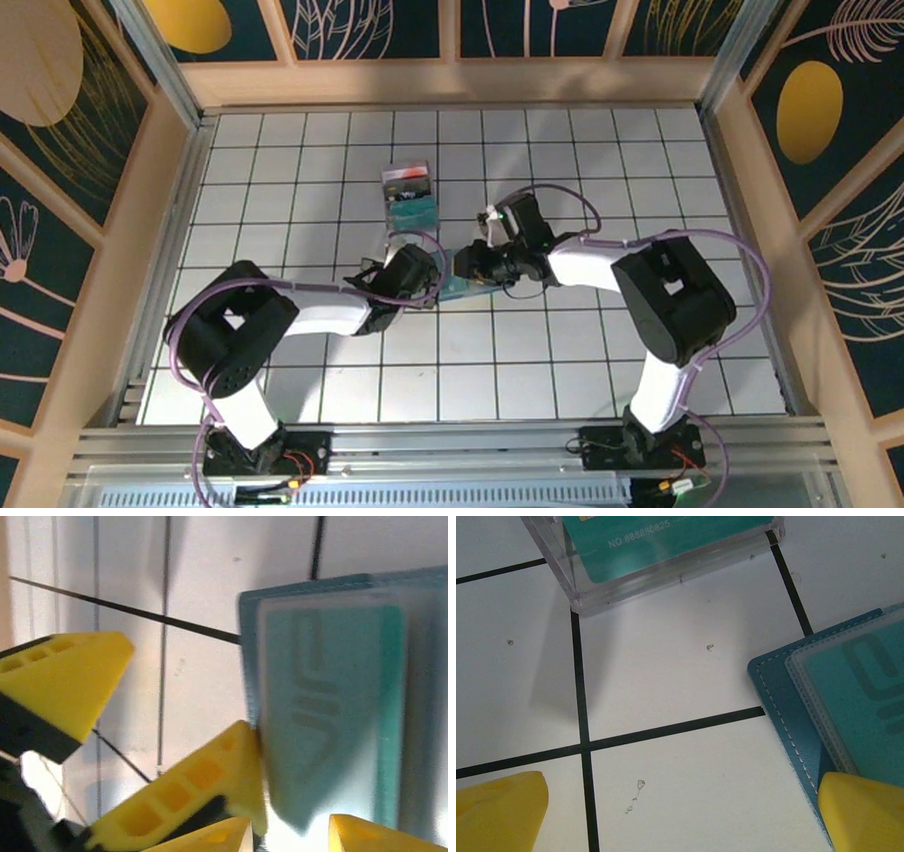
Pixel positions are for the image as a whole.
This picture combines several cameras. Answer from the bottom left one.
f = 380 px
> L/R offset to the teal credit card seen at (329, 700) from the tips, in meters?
Right: 0.012m.
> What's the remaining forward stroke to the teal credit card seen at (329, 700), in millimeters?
Roughly 28mm.
